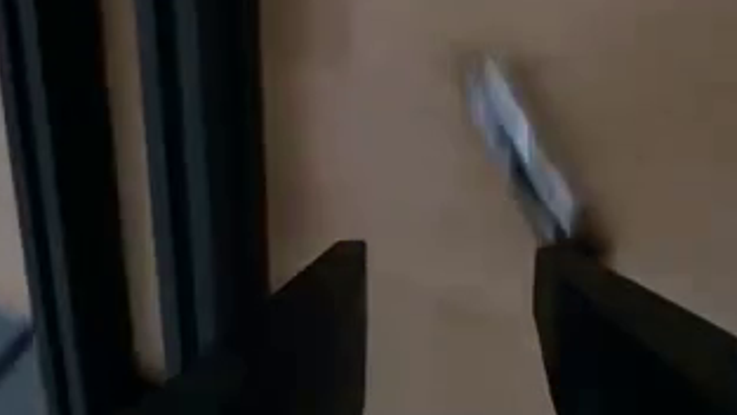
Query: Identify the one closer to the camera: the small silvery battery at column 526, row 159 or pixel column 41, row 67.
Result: Looks like the small silvery battery at column 526, row 159.
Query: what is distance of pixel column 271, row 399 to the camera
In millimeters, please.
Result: It's 64 millimeters away.
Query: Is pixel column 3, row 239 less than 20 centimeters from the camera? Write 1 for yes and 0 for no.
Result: 0
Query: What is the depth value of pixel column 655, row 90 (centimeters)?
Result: 13.6 centimeters, roughly.
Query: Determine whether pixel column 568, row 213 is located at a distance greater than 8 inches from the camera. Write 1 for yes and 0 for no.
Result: 0
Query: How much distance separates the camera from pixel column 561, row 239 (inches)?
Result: The depth is 6.1 inches.
